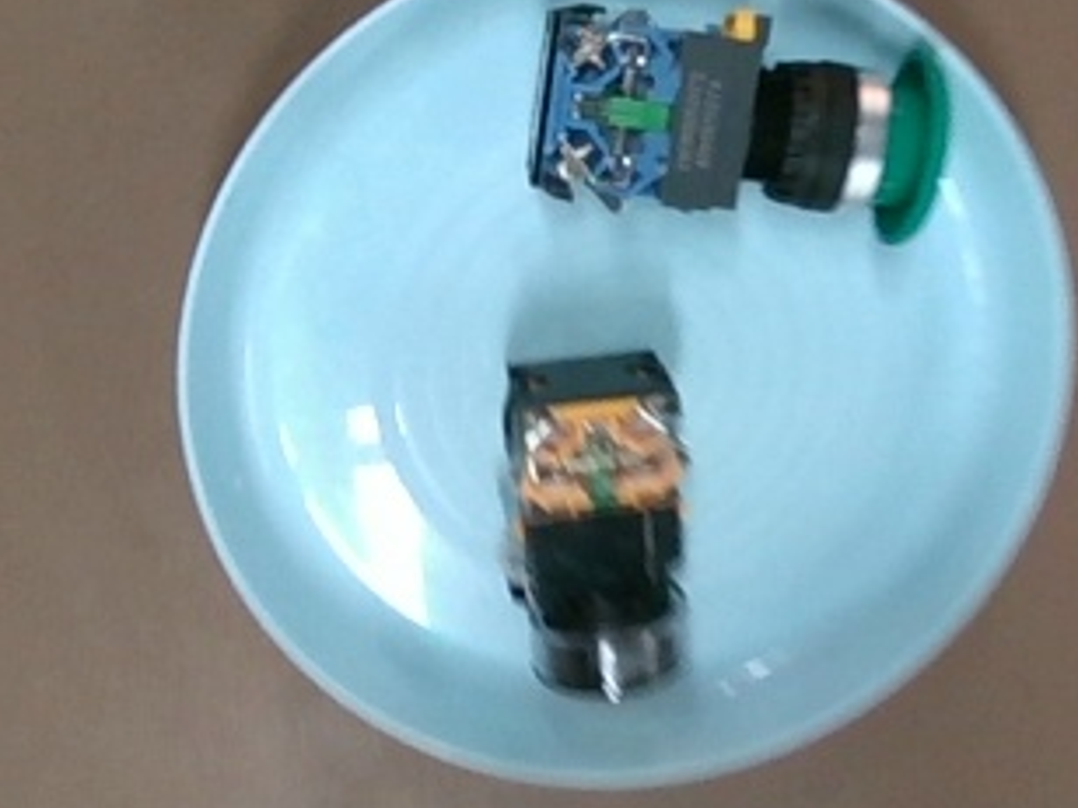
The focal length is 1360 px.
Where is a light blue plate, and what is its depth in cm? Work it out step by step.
Position in the image: (873, 393)
Opposite edges: (183, 356), (1072, 356)
Span in the image = 1072 - 183 = 889 px
Physical span ≈ 18.5 cm
Distance = focal length · physical span / span in the image = 1360 · 18.5 / 889 = 28.3 cm
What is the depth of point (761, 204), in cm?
28.8
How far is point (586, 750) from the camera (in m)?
0.310
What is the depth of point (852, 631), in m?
0.321
